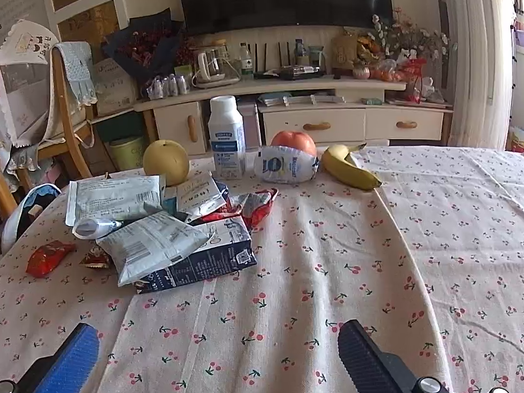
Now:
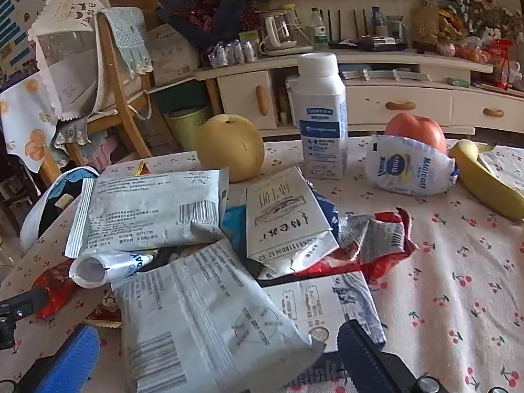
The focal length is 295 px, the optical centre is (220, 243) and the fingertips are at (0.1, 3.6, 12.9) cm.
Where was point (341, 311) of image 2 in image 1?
[227, 231]
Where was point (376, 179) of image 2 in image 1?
[262, 175]
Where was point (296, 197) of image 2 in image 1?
[204, 183]
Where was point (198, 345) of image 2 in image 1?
[154, 241]
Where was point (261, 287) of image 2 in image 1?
[185, 222]
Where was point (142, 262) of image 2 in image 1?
[116, 225]
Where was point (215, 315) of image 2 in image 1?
[162, 231]
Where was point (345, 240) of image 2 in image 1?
[234, 205]
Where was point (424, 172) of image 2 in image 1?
[294, 166]
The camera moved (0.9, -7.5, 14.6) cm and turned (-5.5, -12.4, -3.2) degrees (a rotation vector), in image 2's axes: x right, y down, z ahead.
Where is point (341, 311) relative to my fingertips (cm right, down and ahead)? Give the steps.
Same point in image 1: (227, 231)
Lens distortion: significant, but it mostly cancels in the depth
Corrected for the turn = (227, 231) rotated by (5.5, 12.4, 3.2) degrees = (294, 204)
Parallax in y = 204 - 311 = -107 px
Pixels from centre = 204 - 243 = -39 px
Depth = (focal length * move down - pixels from centre * move ahead) / parallax = (295 * (-7.5) - (-39) * 14.6) / (-107) = (-2212.5 - (-569.4)) / (-107) = -1643.1 / (-107) = 15.4 cm
Right of the camera ≈ 6.8 cm
Down from the camera ≈ 3.8 cm
From the fingertips = (right, down, depth) - fingertips = (6.8, 3.8, 15.4) - (0.1, 3.6, 12.9) = (6.7, 0.2, 2.5) cm
Between the fingers? no
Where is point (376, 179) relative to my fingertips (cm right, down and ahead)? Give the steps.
Same point in image 1: (262, 175)
Lens distortion: too large to triangulate
Estimated depth ≈ 25.3 cm
Right of the camera ≈ 15.2 cm
Down from the camera ≈ -6.2 cm
From the fingertips = (right, down, depth) - fingertips = (15.2, -6.2, 25.3) - (0.1, 3.6, 12.9) = (15.1, -9.8, 12.4) cm
Between the fingers? no
